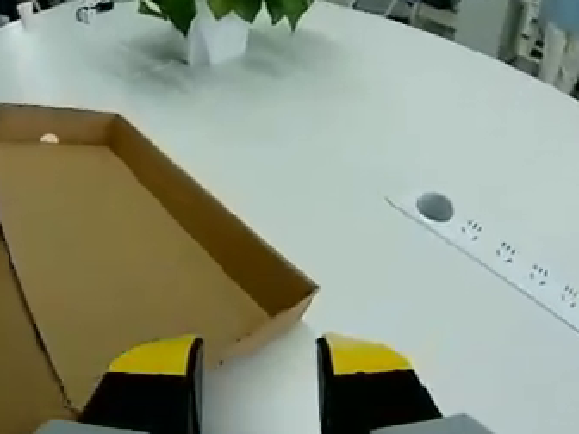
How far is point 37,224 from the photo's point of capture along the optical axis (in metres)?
0.20

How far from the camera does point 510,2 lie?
206.1 centimetres

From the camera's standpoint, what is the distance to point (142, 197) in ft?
1.01

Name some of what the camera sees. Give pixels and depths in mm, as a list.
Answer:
- tabletop (481, 117): 481 mm
- box (50, 272): 179 mm

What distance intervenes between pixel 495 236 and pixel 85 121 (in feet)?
1.44

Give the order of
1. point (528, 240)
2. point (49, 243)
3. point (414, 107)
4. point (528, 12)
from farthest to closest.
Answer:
1. point (528, 12)
2. point (414, 107)
3. point (528, 240)
4. point (49, 243)

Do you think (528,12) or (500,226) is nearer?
(500,226)

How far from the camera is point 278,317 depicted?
20.2cm

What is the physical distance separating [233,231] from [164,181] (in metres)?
0.09

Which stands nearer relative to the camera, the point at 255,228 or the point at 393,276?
the point at 393,276

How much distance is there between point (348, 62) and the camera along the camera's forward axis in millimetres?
590

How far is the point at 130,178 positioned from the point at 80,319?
7.62 inches

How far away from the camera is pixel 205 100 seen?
0.48m

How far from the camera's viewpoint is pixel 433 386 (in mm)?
220

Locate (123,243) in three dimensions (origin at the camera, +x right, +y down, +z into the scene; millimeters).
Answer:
(-118, 21, 240)

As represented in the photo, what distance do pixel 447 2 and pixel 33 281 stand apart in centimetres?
499.9

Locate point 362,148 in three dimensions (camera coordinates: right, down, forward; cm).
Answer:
(8.5, -7.7, 40.9)

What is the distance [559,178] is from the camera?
15.22 inches
